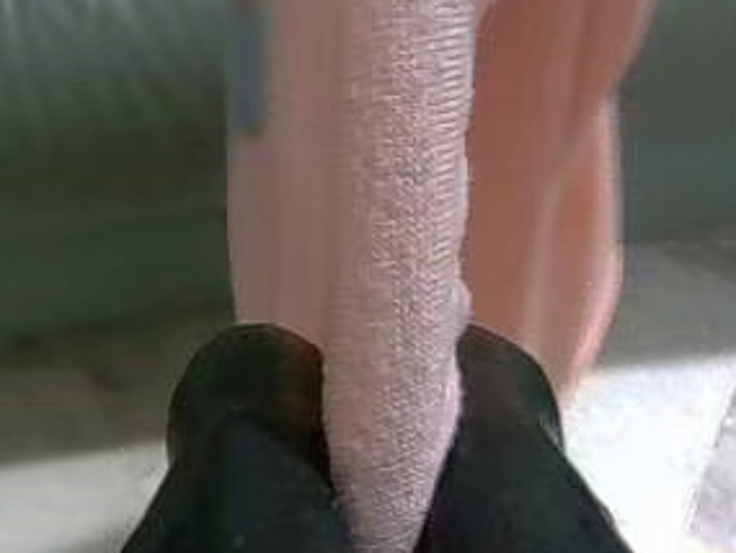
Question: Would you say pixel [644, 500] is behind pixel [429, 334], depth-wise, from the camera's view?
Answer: Yes

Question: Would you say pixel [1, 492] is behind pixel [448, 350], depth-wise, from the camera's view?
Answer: Yes

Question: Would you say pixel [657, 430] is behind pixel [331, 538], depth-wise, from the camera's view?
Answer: Yes

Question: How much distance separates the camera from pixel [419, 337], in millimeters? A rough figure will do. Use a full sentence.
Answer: Seen from the camera, pixel [419, 337] lies at a depth of 66 millimetres.

